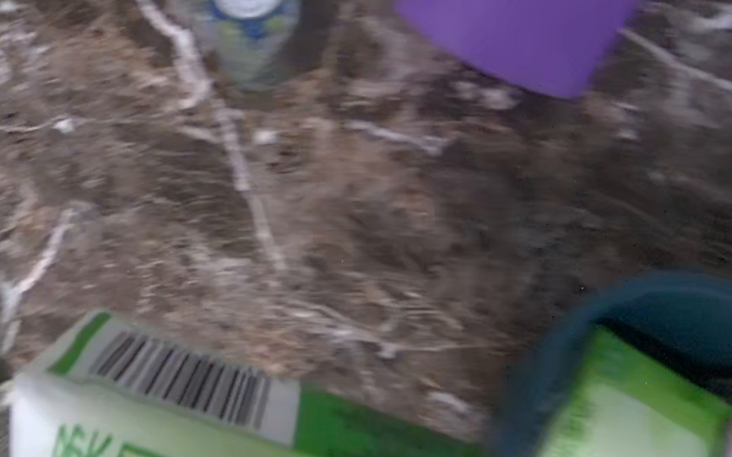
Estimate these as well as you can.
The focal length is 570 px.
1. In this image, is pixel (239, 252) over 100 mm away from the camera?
Yes
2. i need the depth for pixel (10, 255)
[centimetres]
24.1 cm
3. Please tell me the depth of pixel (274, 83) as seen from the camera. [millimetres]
271 mm
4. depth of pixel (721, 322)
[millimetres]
222 mm
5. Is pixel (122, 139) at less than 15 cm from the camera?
No
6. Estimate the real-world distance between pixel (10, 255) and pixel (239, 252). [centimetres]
11.0 cm
